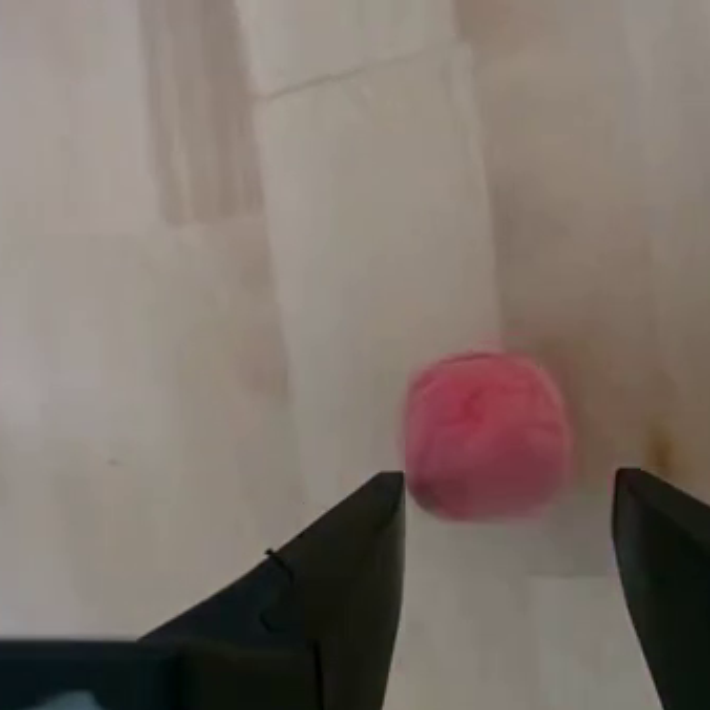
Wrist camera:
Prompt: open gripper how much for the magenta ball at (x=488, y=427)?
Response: Approximately 2.8 centimetres

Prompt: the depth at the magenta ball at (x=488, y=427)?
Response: Approximately 10.9 centimetres

